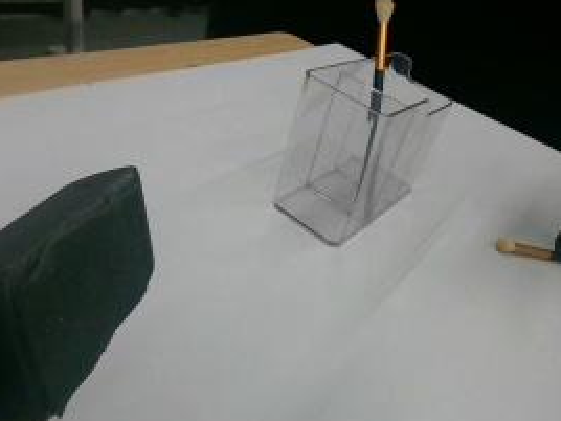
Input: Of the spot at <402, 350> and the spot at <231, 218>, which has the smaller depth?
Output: The spot at <402, 350>
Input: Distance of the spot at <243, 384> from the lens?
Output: 21.9 cm
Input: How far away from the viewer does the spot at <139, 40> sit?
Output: 227.6 cm
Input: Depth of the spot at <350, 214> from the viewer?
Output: 30.1 cm
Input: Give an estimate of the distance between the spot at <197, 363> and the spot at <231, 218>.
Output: 11.2 cm
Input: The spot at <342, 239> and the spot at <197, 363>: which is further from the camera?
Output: The spot at <342, 239>
